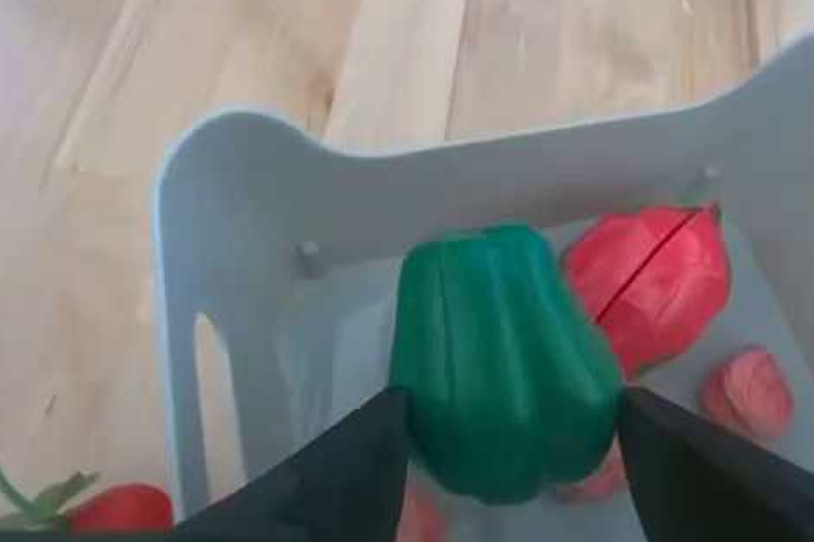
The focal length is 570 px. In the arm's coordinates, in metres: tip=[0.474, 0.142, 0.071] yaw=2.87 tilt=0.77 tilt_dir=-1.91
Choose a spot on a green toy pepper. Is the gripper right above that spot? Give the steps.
Green toy pepper: at (499, 355)
Going straight down, the gripper lands at: (524, 404)
Gap right in the image: about -0.006 m
Gap up in the image: about 0.007 m
Image right, in the arm's axes = (cos(yaw), sin(yaw)) = (cos(2.87), sin(2.87)) = (-0.963, 0.268)
Image up, in the arm's axes = (-sin(yaw), cos(yaw)) = (-0.268, -0.963)
Move = gap right * image right + gap up * image up = -0.006 * (-0.963, 0.268) + 0.007 * (-0.268, -0.963) = (0.004, -0.008) m
Target = tip + move = (0.474, 0.142) + (0.004, -0.008) = (0.478, 0.134) m
Distance to move = sqrt(0.004^2 + (-0.008)^2) = 0.009 m
Lined up (within 0.02 m)? 0.009 < 0.02, so yes
